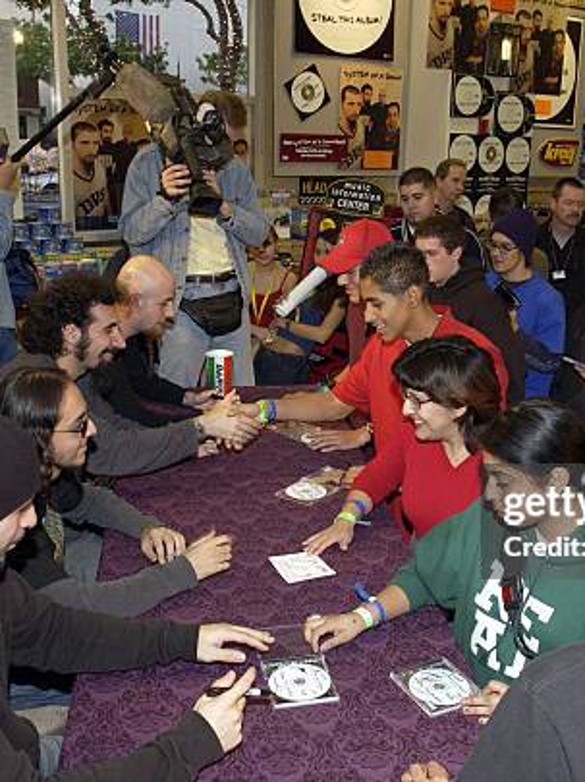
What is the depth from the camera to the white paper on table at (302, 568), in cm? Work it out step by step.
Edge pixels: (268, 557), (336, 572)
Real span parallel to the image plane ≈ 18.5 cm
Span in the image = √((336 - 268)² + (572 - 557)²) = 70 px
Focal length ≈ 850 px
Depth = focal length × real span / span in the image = 850 × 18.5 / 70 = 224.6 cm
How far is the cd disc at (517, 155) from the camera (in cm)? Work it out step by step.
Edge pixels: (518, 136), (518, 174)
Real span parallel to the image plane ≈ 35.5 cm
Span in the image = 174 - 136 = 38 px
Depth = focal length × real span / span in the image = 850 × 35.5 / 38 = 794.1 cm
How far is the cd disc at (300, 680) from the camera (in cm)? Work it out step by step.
Edge pixels: (267, 682), (332, 682)
Real span parallel to the image plane ≈ 14.0 cm
Span in the image = 332 - 267 = 65 px
Depth = focal length × real span / span in the image = 850 × 14.0 / 65 = 183.1 cm
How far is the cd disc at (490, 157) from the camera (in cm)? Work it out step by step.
Edge pixels: (490, 136), (490, 174)
Real span parallel to the image plane ≈ 34.5 cm
Span in the image = 174 - 136 = 38 px
Depth = focal length × real span / span in the image = 850 × 34.5 / 38 = 771.7 cm
